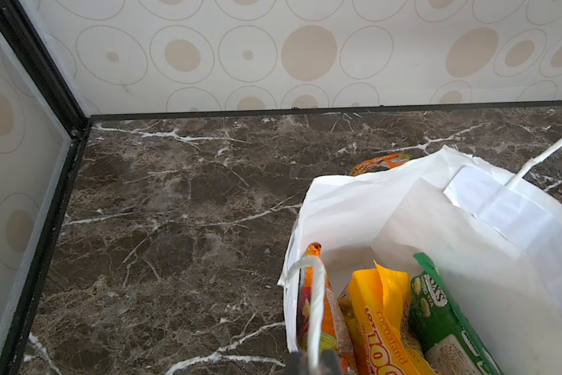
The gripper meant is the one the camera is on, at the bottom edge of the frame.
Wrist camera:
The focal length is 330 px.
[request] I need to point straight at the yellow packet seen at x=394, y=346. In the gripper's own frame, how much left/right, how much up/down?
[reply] Aligning the claw with the yellow packet seen at x=394, y=346 in the gripper's own frame takes 2.9 inches right and 6.2 inches down.
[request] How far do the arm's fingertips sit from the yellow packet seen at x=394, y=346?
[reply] Around 8.6 inches to the yellow packet seen at x=394, y=346.
